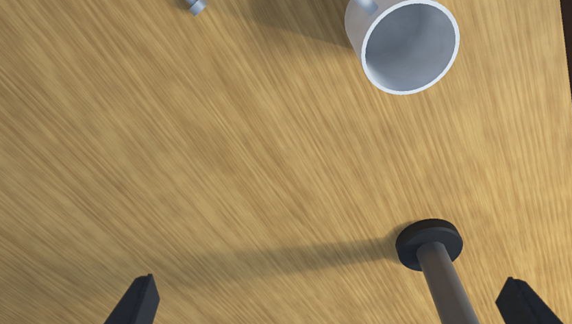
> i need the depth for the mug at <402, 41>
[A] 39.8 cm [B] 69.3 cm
[A] 39.8 cm
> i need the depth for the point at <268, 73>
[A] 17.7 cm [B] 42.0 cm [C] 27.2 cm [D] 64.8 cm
[B] 42.0 cm
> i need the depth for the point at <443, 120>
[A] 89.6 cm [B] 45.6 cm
[B] 45.6 cm
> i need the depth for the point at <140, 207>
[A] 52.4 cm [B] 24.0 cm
[A] 52.4 cm
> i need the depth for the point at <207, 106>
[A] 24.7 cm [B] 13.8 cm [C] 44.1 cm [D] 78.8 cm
[C] 44.1 cm
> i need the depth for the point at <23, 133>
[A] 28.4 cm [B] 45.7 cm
[B] 45.7 cm
